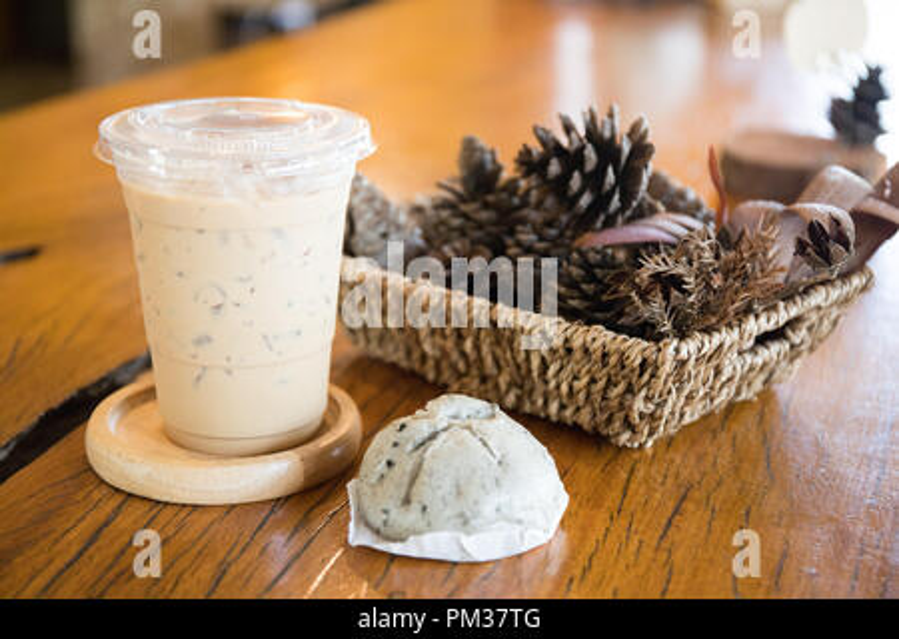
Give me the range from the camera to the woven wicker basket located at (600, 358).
598 millimetres
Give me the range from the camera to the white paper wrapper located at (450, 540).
536 millimetres
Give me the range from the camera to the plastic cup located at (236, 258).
556 millimetres
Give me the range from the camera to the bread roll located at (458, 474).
543 millimetres
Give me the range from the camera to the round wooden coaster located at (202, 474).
572 millimetres
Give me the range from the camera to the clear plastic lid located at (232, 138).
553 millimetres
